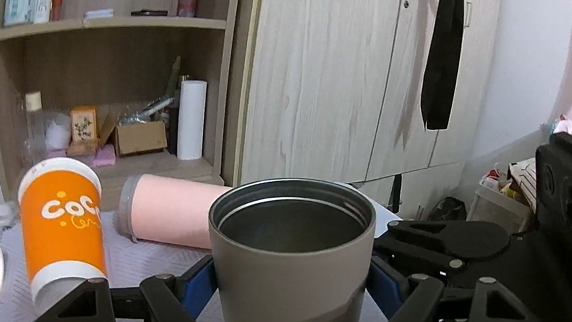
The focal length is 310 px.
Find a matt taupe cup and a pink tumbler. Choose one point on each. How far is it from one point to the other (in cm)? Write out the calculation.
Matt taupe cup: at (292, 260), depth ~ 9.6 cm
Pink tumbler: at (173, 214), depth ~ 25.8 cm
Offset in the image plane ~ 10.1 cm
Depth offset = 25.8 - 9.6 = 16.2 cm
Total distance = sqrt(offset in the image plane**2 + depth offset**2) = sqrt(10.1**2 + 16.2**2) = 19.1 cm
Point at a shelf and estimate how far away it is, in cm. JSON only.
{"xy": [111, 23], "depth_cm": 42.1}
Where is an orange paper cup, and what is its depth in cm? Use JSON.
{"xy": [63, 227], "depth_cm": 17.4}
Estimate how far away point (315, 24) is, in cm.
56.8
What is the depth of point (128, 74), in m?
0.704
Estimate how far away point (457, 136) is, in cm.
114.7
